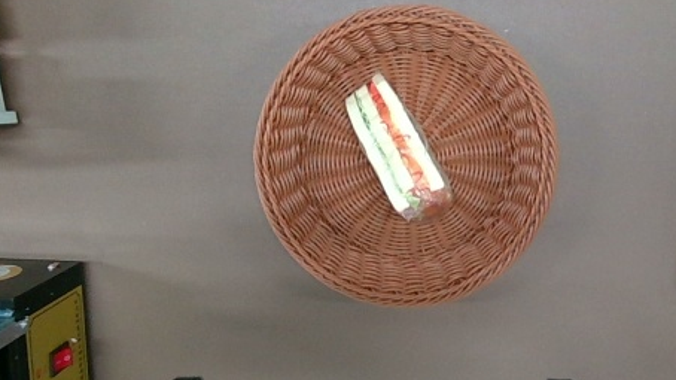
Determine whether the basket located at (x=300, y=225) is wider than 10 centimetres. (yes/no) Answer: Yes
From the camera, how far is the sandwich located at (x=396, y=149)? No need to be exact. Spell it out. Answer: Fifty-one centimetres
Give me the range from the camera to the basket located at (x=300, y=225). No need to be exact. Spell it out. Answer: Fifty-nine centimetres
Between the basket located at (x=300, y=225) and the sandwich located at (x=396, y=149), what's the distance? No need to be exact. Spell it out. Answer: Fourteen centimetres
